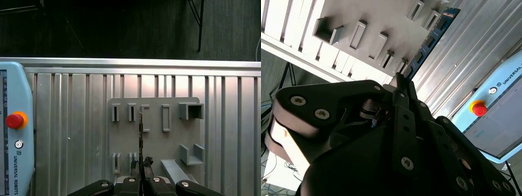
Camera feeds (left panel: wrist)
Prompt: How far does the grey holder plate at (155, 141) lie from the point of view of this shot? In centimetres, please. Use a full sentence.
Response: The grey holder plate at (155, 141) has a depth from the camera of 36.4 centimetres.

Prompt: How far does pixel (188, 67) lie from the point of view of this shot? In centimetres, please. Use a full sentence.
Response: Pixel (188, 67) has a depth from the camera of 37.7 centimetres.

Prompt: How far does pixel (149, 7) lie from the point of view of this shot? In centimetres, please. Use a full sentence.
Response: Pixel (149, 7) has a depth from the camera of 119.9 centimetres.

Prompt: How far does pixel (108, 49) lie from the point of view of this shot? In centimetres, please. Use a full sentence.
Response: Pixel (108, 49) has a depth from the camera of 117.9 centimetres.

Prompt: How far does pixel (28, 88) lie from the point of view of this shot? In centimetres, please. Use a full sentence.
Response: Pixel (28, 88) has a depth from the camera of 33.6 centimetres.

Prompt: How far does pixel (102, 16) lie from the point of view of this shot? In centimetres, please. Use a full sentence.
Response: Pixel (102, 16) has a depth from the camera of 118.7 centimetres.

